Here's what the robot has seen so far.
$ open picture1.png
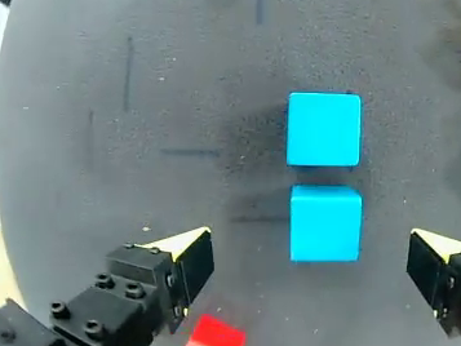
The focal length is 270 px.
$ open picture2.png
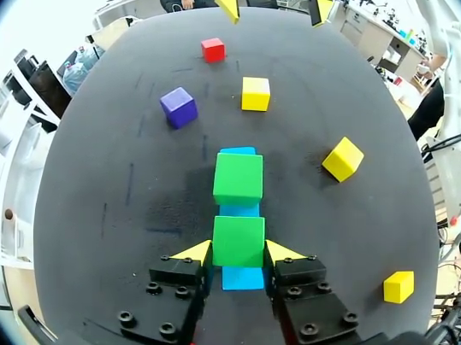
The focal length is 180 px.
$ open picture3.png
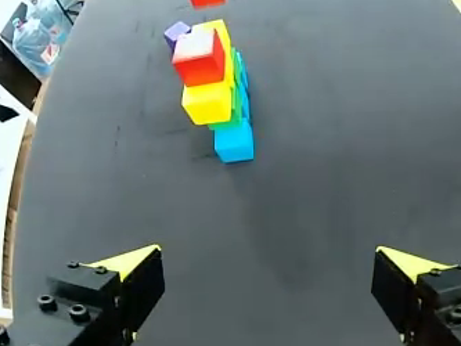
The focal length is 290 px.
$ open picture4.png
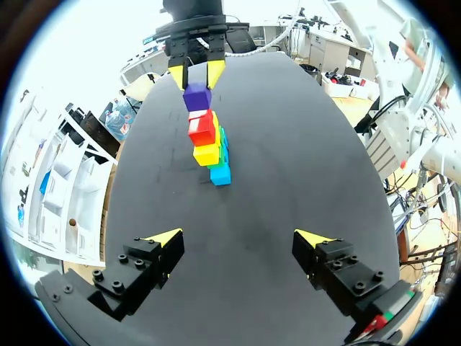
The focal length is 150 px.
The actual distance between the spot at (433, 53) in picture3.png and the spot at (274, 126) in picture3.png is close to 22.3cm.
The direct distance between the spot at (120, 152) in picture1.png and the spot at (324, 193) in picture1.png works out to 12.3cm.
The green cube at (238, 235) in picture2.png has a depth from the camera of 9.5cm.
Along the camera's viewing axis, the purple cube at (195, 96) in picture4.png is 16.3cm out.
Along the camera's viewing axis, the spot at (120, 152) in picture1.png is 16.3cm out.
